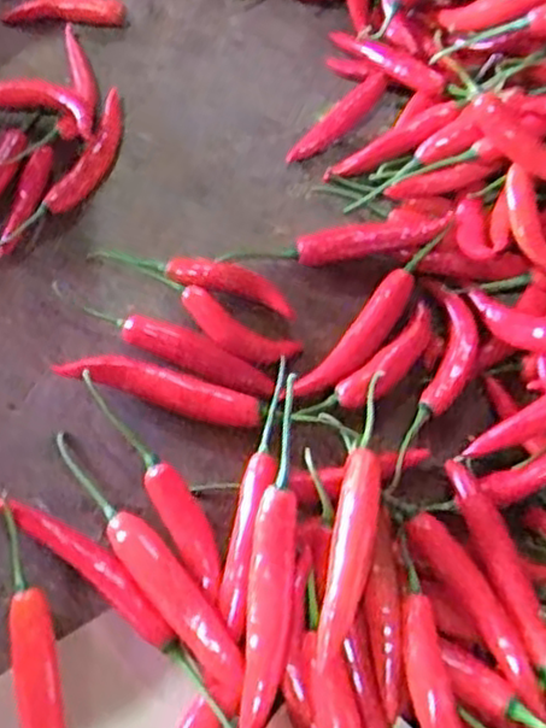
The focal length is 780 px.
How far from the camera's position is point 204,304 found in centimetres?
52.8

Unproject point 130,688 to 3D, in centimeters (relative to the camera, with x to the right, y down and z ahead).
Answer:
(-8.1, 18.2, 45.9)

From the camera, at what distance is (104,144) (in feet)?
1.80

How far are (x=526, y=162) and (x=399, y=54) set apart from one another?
138 millimetres

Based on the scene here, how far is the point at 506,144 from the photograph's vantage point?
524 mm

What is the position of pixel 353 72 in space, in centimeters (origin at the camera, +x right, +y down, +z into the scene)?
(6.4, -22.8, 60.0)

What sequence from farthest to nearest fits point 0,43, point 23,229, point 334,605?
point 0,43 > point 23,229 > point 334,605

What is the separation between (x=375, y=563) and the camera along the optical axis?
463mm

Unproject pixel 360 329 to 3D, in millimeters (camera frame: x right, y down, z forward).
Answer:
(58, -24, 534)

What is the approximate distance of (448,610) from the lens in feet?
1.54

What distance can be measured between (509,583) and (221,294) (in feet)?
0.81

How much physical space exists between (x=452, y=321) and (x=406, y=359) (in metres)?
0.04

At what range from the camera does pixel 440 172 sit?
0.55 m

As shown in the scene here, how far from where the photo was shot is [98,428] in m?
0.50

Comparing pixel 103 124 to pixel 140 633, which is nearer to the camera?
pixel 140 633

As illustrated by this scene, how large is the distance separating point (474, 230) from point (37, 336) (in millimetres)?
305

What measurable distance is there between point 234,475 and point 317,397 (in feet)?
0.24

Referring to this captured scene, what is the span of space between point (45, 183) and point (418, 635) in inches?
14.78

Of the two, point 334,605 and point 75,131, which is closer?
point 334,605

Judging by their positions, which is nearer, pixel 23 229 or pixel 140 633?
pixel 140 633

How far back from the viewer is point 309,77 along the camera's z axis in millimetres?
608

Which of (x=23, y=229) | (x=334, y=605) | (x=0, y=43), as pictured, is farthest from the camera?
(x=0, y=43)

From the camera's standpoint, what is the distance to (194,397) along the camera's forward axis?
1.656 feet
